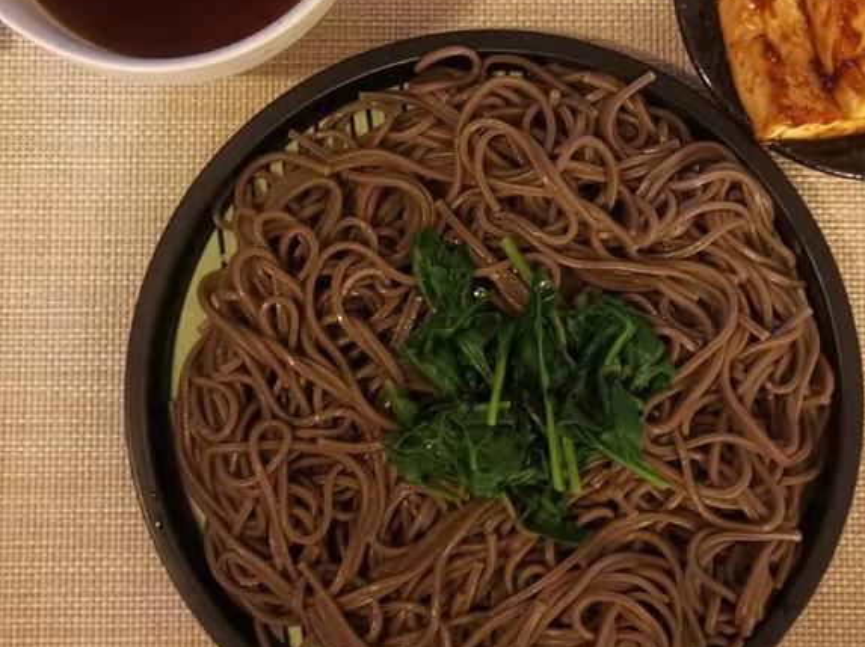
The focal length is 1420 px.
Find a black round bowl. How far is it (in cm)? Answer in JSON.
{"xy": [190, 539], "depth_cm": 40.8}
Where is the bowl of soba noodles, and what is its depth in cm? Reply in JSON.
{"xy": [497, 401], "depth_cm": 37.8}
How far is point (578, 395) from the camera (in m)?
0.385
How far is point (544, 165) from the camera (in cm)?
40.7
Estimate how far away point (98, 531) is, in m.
0.433
